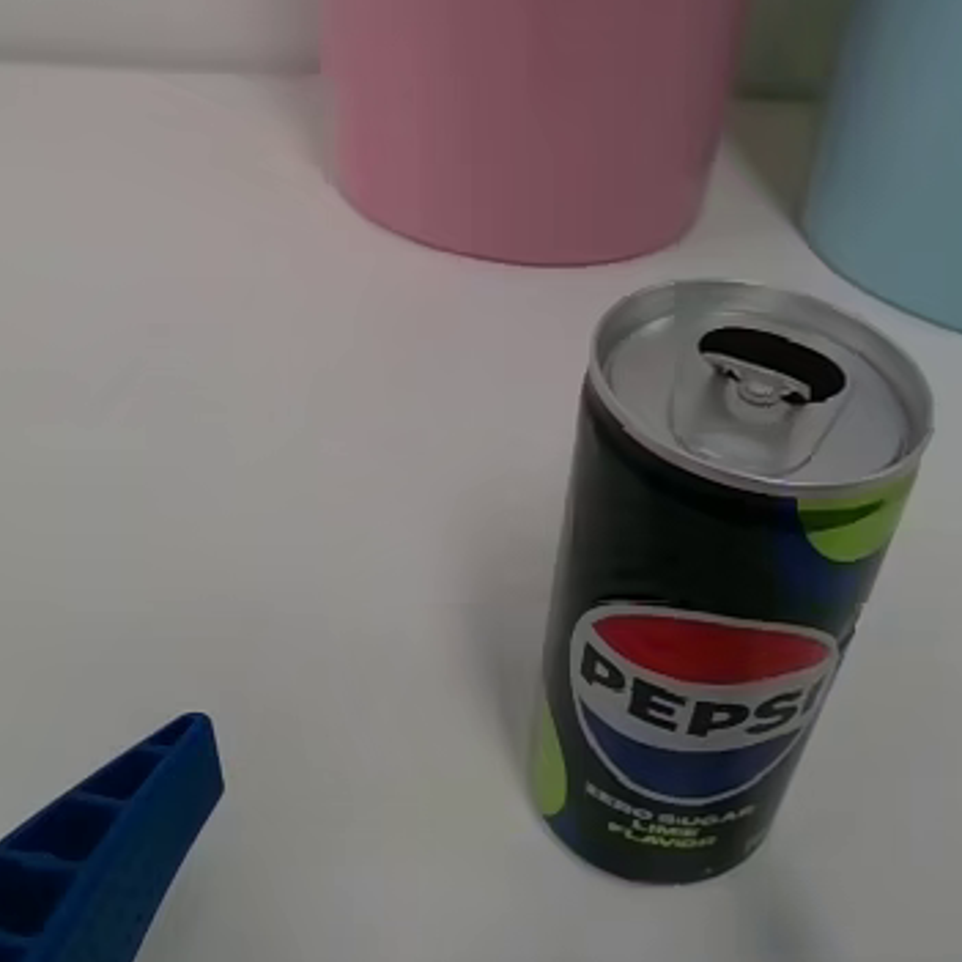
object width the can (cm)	4.9
